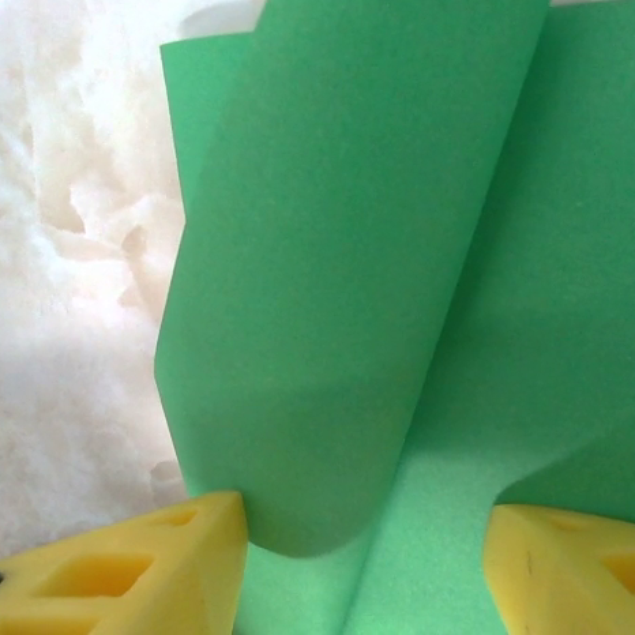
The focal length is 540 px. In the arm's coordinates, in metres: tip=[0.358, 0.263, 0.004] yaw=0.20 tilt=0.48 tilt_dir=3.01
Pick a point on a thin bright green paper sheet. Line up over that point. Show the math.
Thin bright green paper sheet: pixel (617, 372)
Spot straight below the gripper: (378, 516)
Error right in the picture ≈ 0.035 m
Error up in the picture ≈ 0.032 m
Picture right, in the arm's axes = (cos(yaw), sin(yaw)) = (cos(0.20), sin(0.20)) = (0.980, 0.199)
Picture up, in the arm's axes = (-sin(yaw), cos(yaw)) = (-0.199, 0.980)
Move = error right * picture right + error up * picture up = 0.035 * (0.980, 0.199) + 0.032 * (-0.199, 0.980) = (0.028, 0.038) m
Goal = tip + move = (0.358, 0.263) + (0.028, 0.038) = (0.386, 0.301) m
Distance to move = sqrt(0.028^2 + 0.038^2) = 0.047 m
Lined up already (within 0.02 m)? 0.047 >= 0.02, so no
